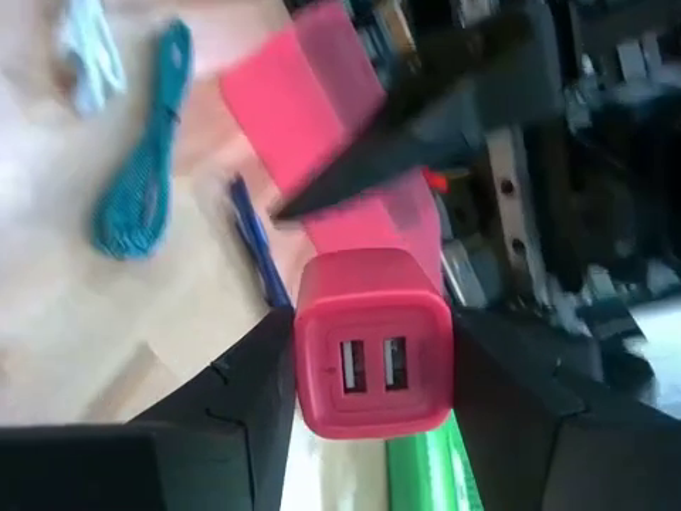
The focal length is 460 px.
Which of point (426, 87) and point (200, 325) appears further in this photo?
point (200, 325)

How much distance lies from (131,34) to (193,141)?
6.5 centimetres

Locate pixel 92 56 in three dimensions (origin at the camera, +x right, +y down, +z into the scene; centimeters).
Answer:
(-10.9, -8.8, 20.0)

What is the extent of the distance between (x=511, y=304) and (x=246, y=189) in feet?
0.579

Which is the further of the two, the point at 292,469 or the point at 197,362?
the point at 292,469

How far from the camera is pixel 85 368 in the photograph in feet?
0.565

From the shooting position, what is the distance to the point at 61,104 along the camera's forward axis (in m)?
0.197

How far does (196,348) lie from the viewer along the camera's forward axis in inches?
8.85

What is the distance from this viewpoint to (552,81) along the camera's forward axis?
119 millimetres

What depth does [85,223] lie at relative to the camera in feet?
0.623

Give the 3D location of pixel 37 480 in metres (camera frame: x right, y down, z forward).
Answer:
(-0.023, 0.017, 0.034)

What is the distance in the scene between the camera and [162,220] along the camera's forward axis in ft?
0.674

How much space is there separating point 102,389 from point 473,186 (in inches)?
6.24

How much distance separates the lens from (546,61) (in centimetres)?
11.7

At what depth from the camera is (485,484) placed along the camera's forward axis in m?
0.083

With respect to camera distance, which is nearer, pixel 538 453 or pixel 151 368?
pixel 538 453

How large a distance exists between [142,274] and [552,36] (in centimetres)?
18.3
